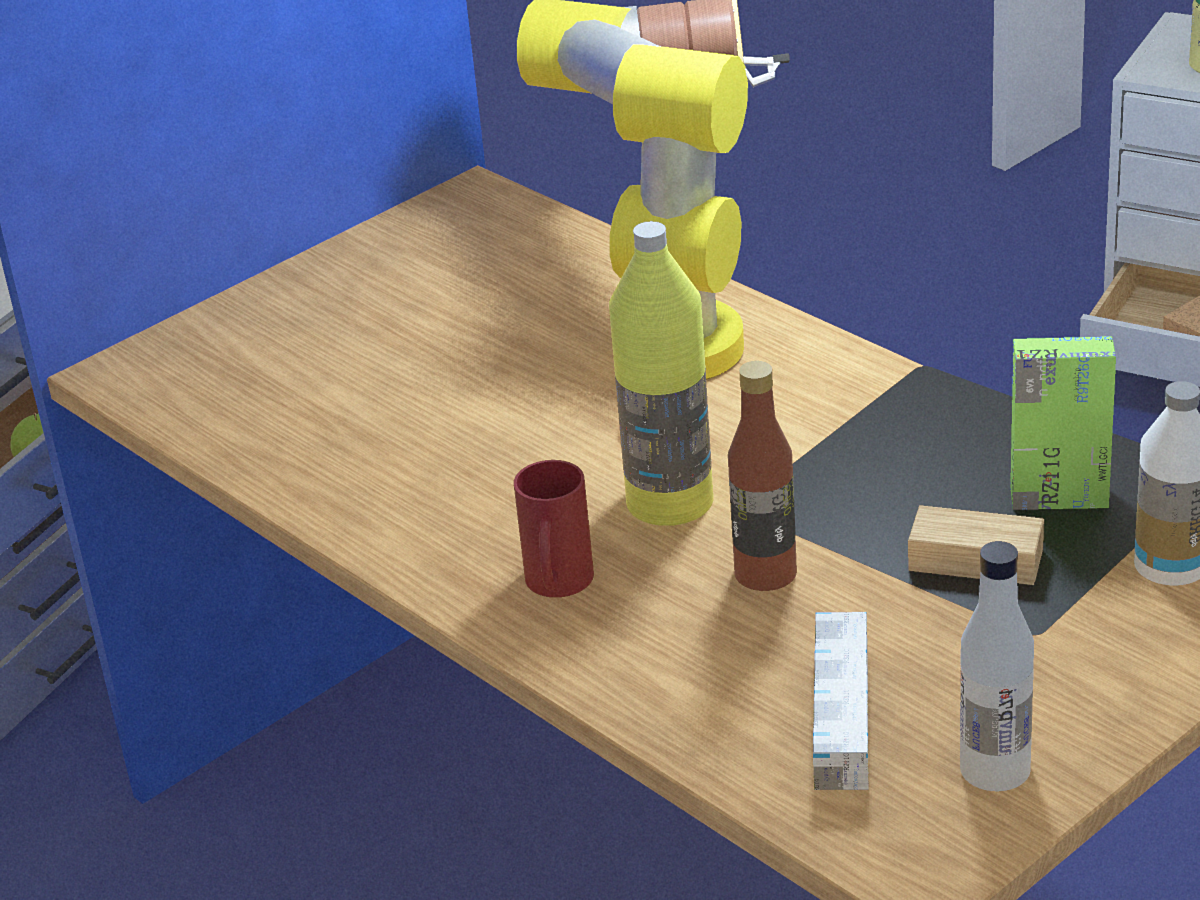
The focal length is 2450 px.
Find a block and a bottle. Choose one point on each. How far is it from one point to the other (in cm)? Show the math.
Block: pixel (963, 538), depth: about 231.2 cm
Bottle: pixel (661, 385), depth: about 233.7 cm
Offset across the image: about 31.9 cm
Depth offset = 233.7 - 231.2 = 2.5 cm
Total distance = sqrt(offset across the image^2 + depth offset^2) = sqrt(31.9^2 + 2.5^2) = 32.0 cm
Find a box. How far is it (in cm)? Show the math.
Pixel: (840, 702)
Opposite edges: (814, 701), (867, 701)
Size in the image = 867 - 814 = 53 px
Physical size: about 4.6 cm
Depth = focal length * physical size / size in the image = 2450 * 4.6 / 53 = 212.6 cm
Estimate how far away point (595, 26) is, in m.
2.732
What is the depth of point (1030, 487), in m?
2.390
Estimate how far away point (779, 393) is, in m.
2.612
